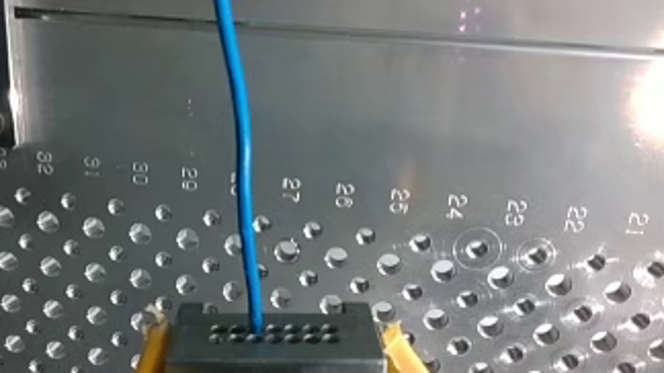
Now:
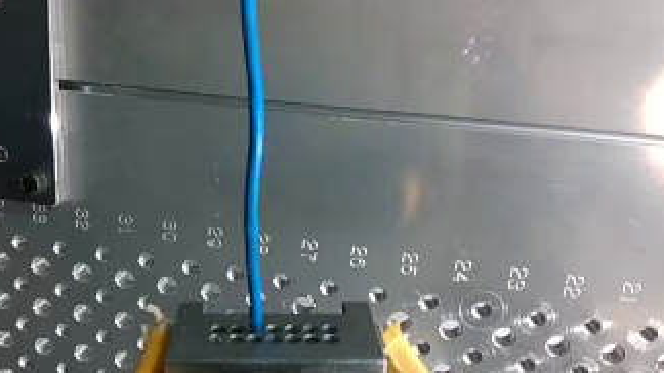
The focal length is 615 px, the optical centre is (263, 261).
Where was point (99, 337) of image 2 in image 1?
[69, 291]
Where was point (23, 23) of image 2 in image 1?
out of view
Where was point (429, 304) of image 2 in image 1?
[421, 245]
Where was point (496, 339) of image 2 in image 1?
[493, 280]
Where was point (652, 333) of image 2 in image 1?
[660, 268]
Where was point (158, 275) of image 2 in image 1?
[130, 223]
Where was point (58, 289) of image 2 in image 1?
[23, 242]
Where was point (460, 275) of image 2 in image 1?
[453, 211]
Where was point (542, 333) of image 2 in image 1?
[541, 271]
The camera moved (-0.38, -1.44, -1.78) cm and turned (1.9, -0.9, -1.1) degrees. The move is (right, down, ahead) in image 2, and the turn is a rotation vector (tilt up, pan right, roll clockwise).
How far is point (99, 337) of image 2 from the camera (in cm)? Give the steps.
Match in image 1: (69, 291)
Lens distortion: small
Corrected for the turn = (69, 291) rotated by (-1.9, 0.9, 1.1) degrees = (78, 308)
Shift in y = 308 - 337 = -29 px
Pixels from centre = 308 - 261 = 47 px
Depth = (focal length * move down - pixels from centre * move ahead) / shift = (615 * (-1.44) - 47 * (-1.78)) / (-29) = (-885.6 - (-83.66)) / (-29) = -801.94 / (-29) = 27.7 cm
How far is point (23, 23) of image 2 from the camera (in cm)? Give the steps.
Match in image 1: out of view, so can't triangulate
Depth by eye ~ 24.1 cm
